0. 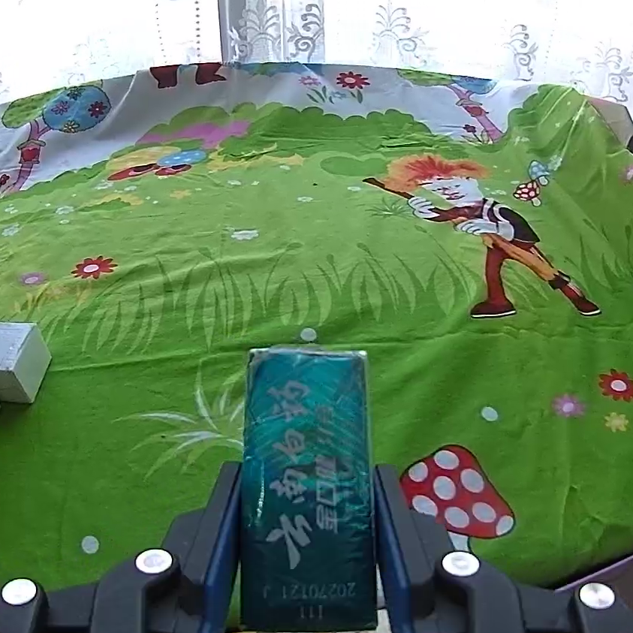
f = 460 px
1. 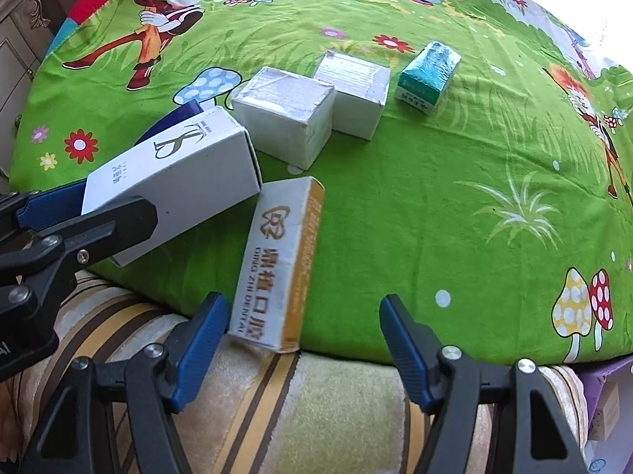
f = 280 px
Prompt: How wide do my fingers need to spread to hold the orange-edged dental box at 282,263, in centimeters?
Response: Approx. 3.1 cm

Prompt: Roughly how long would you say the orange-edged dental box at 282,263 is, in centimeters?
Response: Approx. 7.6 cm

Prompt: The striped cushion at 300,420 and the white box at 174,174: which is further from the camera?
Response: The white box

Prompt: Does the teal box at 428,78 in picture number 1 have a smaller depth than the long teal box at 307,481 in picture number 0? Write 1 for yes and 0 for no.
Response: 0

